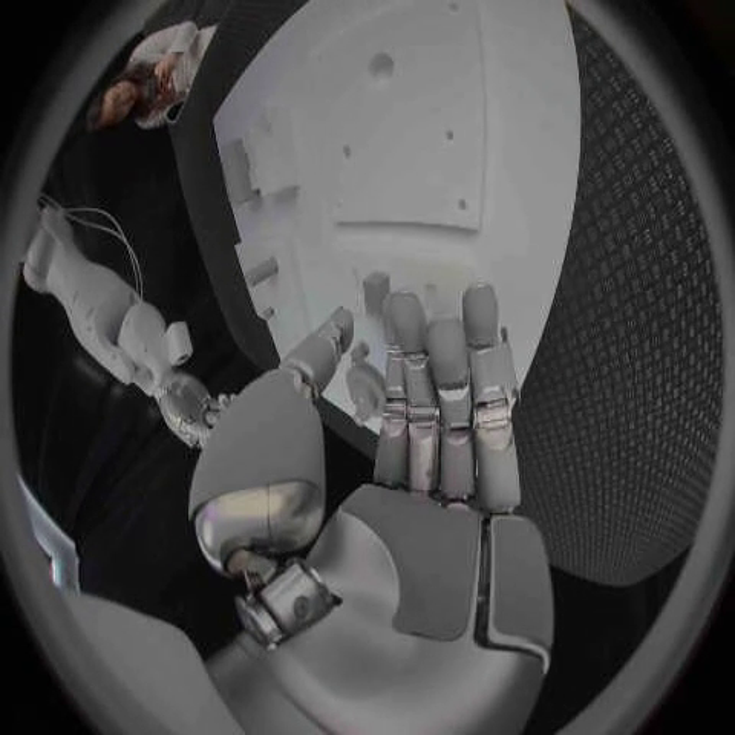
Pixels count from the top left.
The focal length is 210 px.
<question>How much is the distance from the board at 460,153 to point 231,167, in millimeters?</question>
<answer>~223 millimeters</answer>
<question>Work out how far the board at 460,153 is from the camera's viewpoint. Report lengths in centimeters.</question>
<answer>~8.1 centimeters</answer>
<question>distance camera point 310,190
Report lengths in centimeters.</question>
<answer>~15.4 centimeters</answer>
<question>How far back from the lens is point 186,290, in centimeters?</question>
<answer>~75.5 centimeters</answer>
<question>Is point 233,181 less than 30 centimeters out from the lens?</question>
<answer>Yes</answer>
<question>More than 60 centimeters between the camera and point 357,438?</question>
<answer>No</answer>
